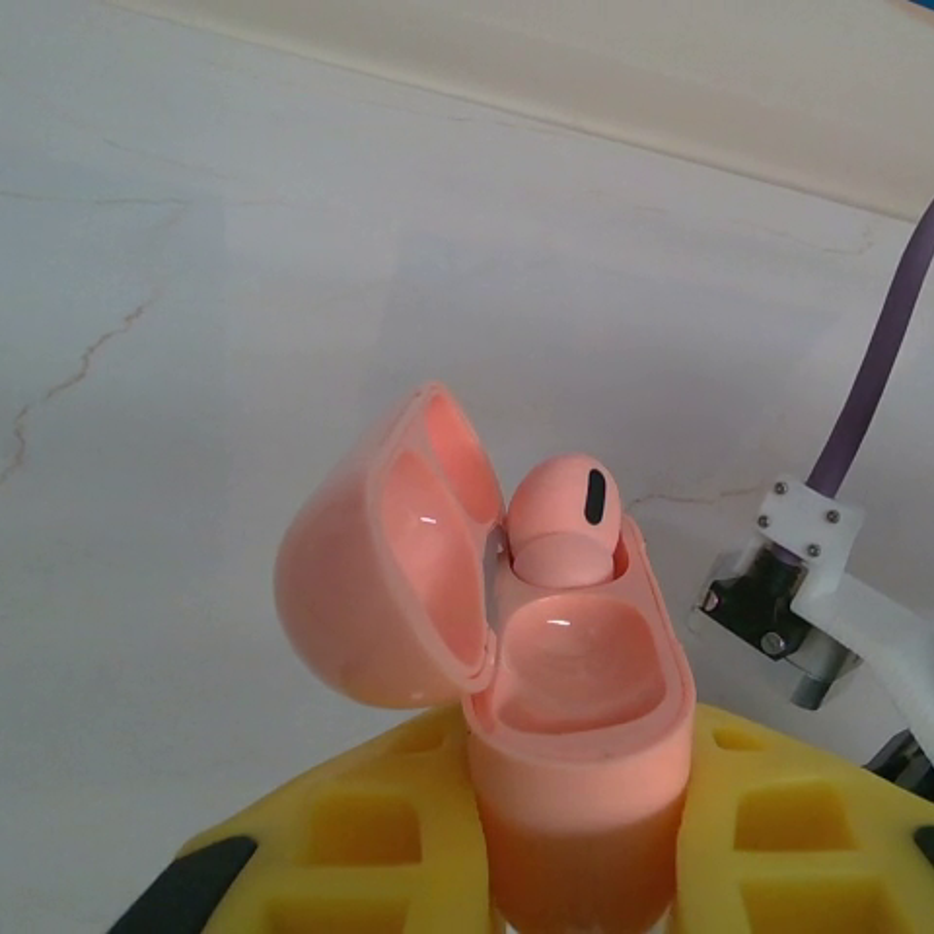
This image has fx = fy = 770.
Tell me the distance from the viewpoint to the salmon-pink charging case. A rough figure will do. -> 7 centimetres, roughly.
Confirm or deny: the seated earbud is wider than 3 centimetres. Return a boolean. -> false
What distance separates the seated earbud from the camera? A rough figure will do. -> Its depth is about 9 centimetres.
